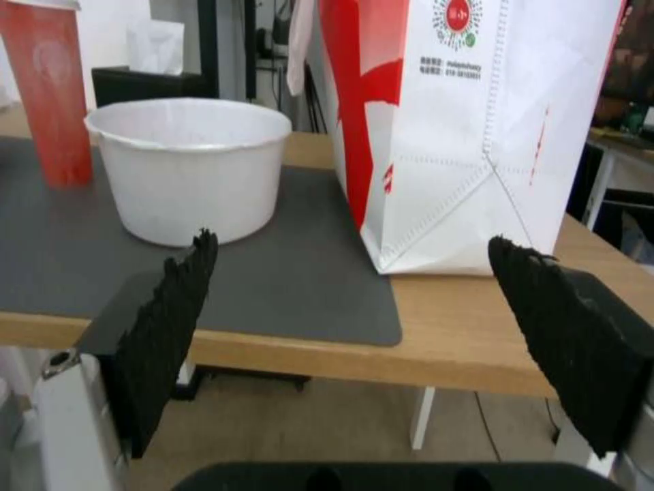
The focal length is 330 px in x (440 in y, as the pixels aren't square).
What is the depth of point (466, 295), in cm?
33.9
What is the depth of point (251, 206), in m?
0.373
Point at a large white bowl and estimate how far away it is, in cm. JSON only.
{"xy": [191, 164], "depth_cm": 31.5}
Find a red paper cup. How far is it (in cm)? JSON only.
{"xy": [37, 28], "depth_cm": 38.9}
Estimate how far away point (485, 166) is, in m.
0.316
